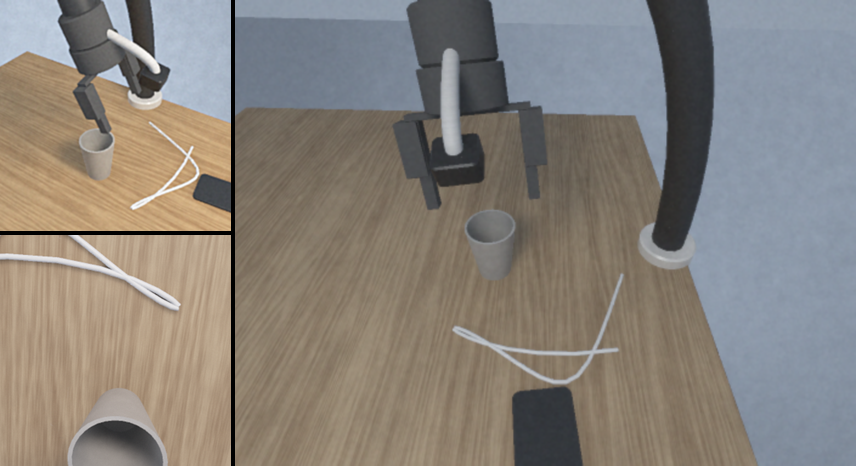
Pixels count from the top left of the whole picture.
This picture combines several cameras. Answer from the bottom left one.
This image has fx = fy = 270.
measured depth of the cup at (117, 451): 245 mm
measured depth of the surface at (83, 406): 275 mm
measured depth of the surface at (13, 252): 249 mm
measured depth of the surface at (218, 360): 262 mm
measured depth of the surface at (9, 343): 265 mm
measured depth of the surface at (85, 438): 224 mm
